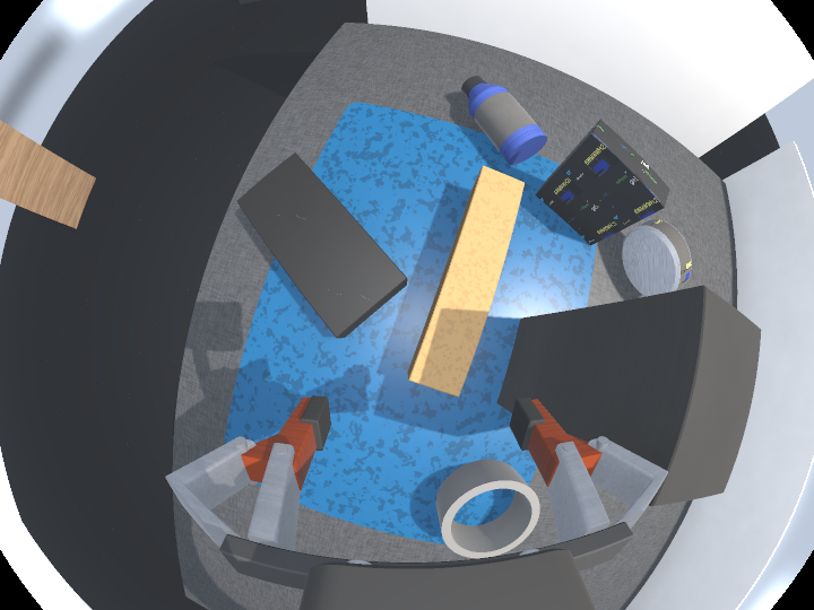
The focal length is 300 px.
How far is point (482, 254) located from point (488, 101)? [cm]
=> 17 cm.
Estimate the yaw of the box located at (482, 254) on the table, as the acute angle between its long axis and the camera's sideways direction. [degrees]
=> 70°.
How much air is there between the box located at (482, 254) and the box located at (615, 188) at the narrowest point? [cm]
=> 4 cm.
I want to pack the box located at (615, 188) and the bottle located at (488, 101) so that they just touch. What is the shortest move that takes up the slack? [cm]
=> 3 cm.
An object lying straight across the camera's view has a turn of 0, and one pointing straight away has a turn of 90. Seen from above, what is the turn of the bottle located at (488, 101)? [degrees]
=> 62°.
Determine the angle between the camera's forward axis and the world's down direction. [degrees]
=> 6°.
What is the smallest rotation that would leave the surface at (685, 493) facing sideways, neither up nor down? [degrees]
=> 90°.
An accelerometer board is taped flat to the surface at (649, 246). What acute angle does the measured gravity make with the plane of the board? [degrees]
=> 0°.
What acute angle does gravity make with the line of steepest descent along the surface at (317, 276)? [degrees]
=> 90°.
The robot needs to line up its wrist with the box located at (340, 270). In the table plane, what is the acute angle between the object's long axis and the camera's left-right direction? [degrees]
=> 50°.
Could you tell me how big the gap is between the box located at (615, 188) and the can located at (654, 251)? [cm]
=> 2 cm.
